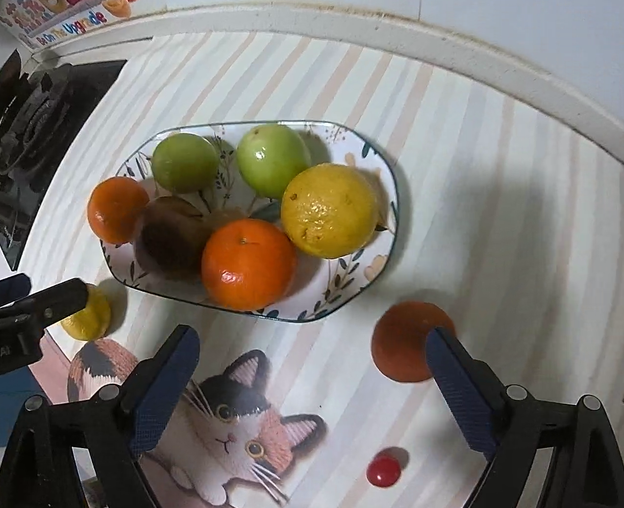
Check: the larger orange at pixel (248, 263) nearer than 5 in to camera? (Y/N)
N

Check: the brown fruit at pixel (171, 237) nearer than 5.5 in to camera? (Y/N)
N

Check: the surface at (372, 252) nearer than 5 in to camera? (Y/N)
N

Check: the plate at pixel (376, 167) nearer than 20 in to camera? (Y/N)
Y

Check: the small orange at pixel (116, 208) nearer than 5 in to camera? (Y/N)
N

Check: the loose orange at pixel (404, 338) nearer than 3.3 in to camera? (Y/N)
N

When you look at this photo, can you tell me which of the two, the printed cat at pixel (235, 432) or the big yellow citrus at pixel (330, 208), is positioned farther away from the camera that took it? Reply in plain English.
The printed cat is more distant.

